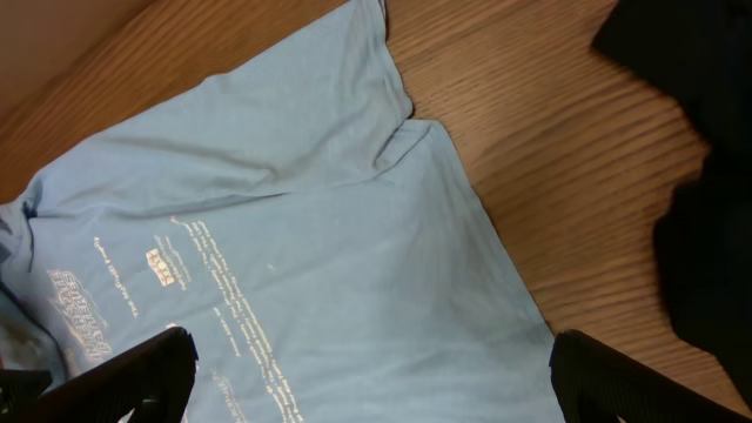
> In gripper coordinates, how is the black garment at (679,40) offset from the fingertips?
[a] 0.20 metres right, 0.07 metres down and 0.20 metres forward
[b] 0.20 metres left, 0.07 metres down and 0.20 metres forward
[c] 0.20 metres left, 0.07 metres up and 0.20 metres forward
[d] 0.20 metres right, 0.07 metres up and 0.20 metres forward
d
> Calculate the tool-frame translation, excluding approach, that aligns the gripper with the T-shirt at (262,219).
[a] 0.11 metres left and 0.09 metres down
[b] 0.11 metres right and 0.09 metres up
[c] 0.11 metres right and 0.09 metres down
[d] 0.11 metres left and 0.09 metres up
a
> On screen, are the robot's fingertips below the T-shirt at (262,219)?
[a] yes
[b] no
a
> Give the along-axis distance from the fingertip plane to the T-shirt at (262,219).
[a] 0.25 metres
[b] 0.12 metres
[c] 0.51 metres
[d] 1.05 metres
a
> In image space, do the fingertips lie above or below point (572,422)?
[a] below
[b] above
b
